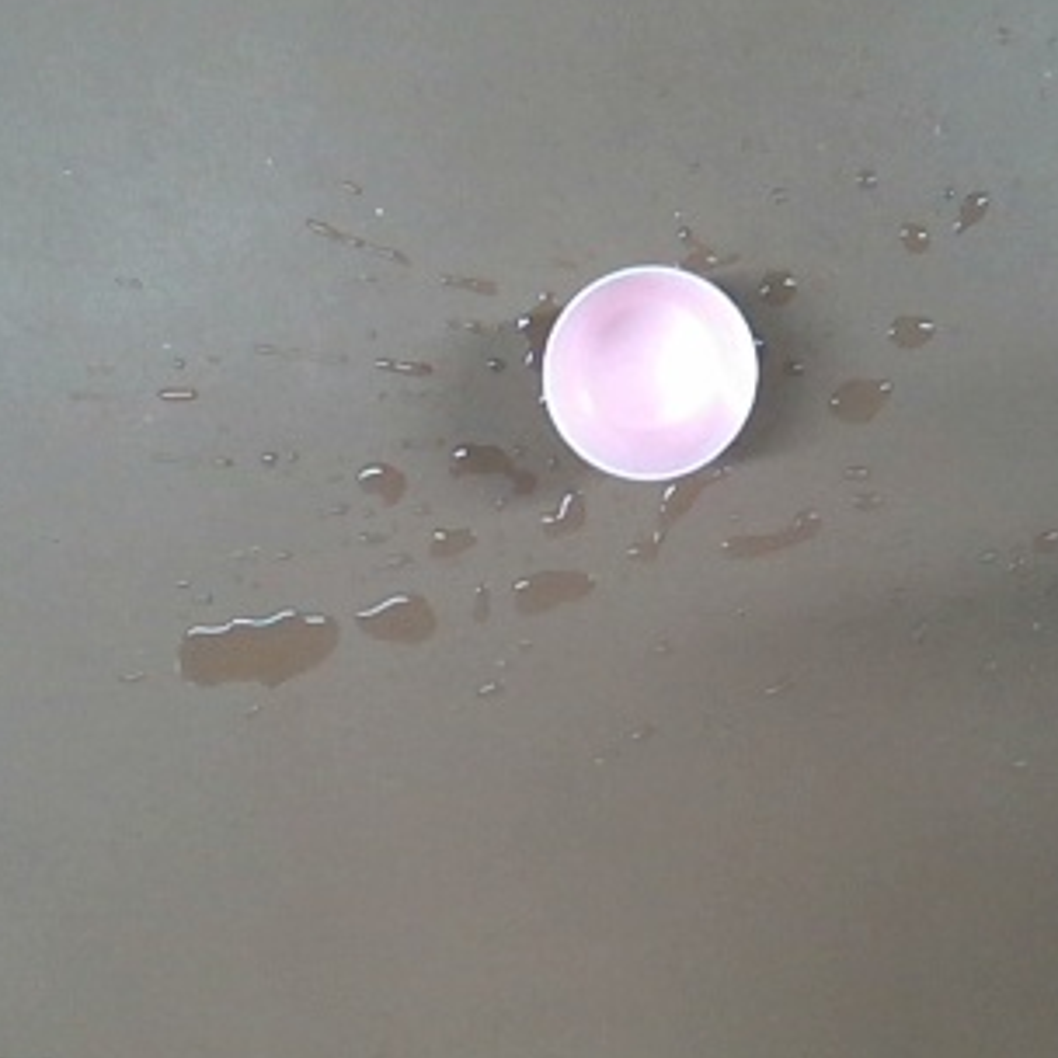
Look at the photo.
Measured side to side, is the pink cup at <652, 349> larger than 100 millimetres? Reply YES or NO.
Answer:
NO
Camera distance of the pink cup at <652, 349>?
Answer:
50.2 centimetres
